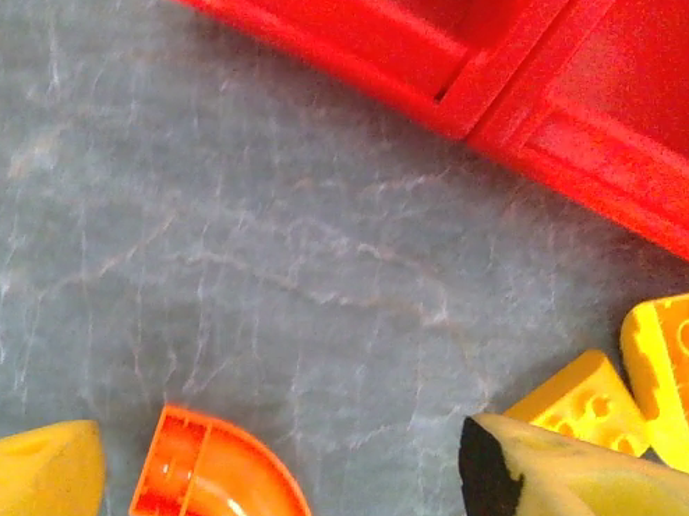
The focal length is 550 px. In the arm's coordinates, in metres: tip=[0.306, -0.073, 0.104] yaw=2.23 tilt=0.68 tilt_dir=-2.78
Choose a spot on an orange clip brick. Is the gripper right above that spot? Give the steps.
Orange clip brick: pixel (672, 338)
Going straight down, the gripper lands at: (216, 399)
Error right in the image ≈ 0.162 m
Error up in the image ≈ 0.019 m
Image right, in the arm's axes = (cos(yaw), sin(yaw)) = (cos(2.23), sin(2.23)) = (-0.612, 0.790)
Image up, in the arm's axes = (-sin(yaw), cos(yaw)) = (-0.790, -0.612)
Move = error right · image right + error up · image up = 0.162 · (-0.612, 0.790) + 0.019 · (-0.790, -0.612) = (-0.114, 0.116) m
Target = tip + move = (0.306, -0.073) + (-0.114, 0.116) = (0.192, 0.043) m
Length of the move = √((-0.114)² + 0.116²) = 0.163 m
Lined up (within 0.02 m)? 0.163 ≥ 0.02, so no
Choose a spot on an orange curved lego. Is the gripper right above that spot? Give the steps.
Orange curved lego: pixel (214, 484)
Going straight down, the gripper lands at: (216, 399)
Error right in the image ≈ -0.002 m
Error up in the image ≈ -0.024 m
Image right, in the arm's axes = (cos(yaw), sin(yaw)) = (cos(2.23), sin(2.23)) = (-0.612, 0.790)
Image up, in the arm's axes = (-sin(yaw), cos(yaw)) = (-0.790, -0.612)
Move = error right · image right + error up · image up = -0.002 · (-0.612, 0.790) + (-0.024) · (-0.790, -0.612) = (0.020, 0.013) m
Target = tip + move = (0.306, -0.073) + (0.020, 0.013) = (0.326, -0.060) m
Length of the move = √(0.020² + 0.013²) = 0.024 m
Lined up (within 0.02 m)? 0.024 ≥ 0.02, so no
